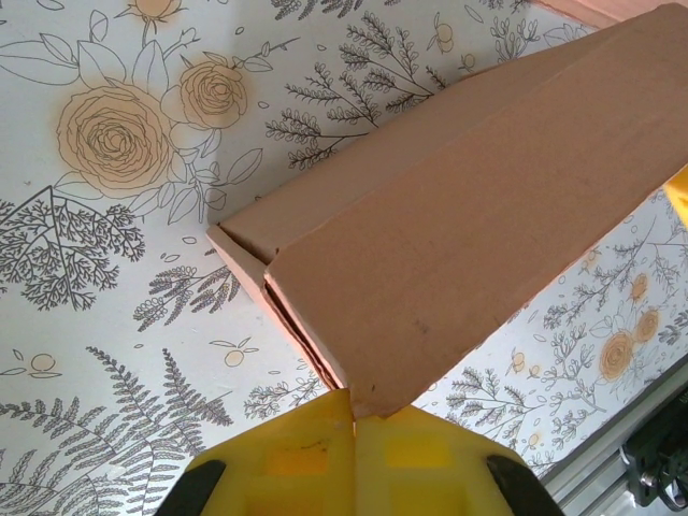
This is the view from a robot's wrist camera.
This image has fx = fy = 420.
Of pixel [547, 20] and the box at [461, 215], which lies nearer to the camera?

The box at [461, 215].

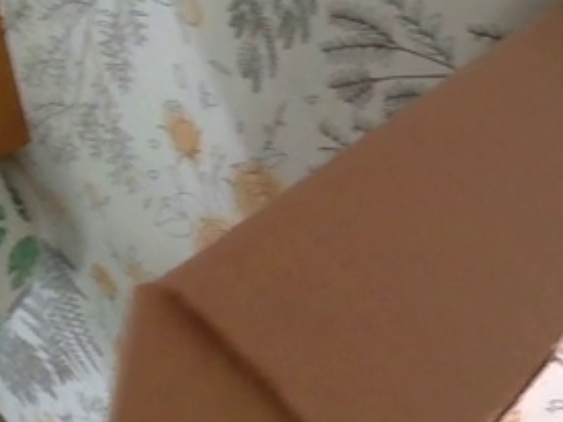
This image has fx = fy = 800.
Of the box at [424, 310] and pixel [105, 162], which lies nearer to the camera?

The box at [424, 310].

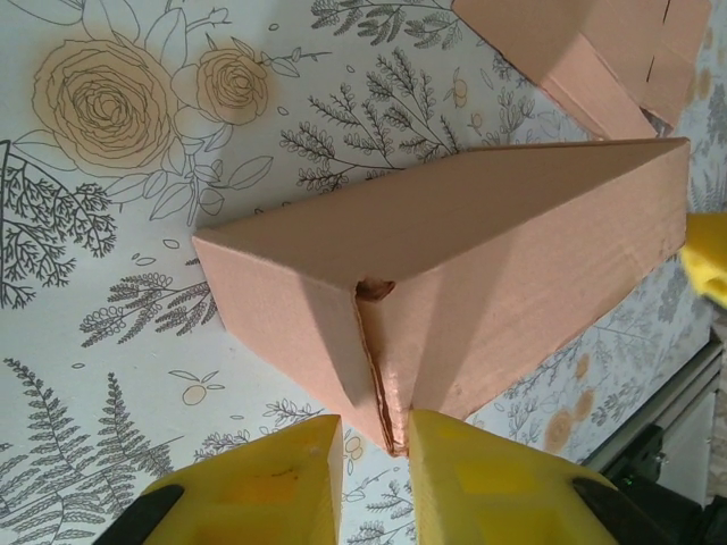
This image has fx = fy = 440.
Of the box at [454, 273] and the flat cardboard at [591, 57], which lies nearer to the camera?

The box.

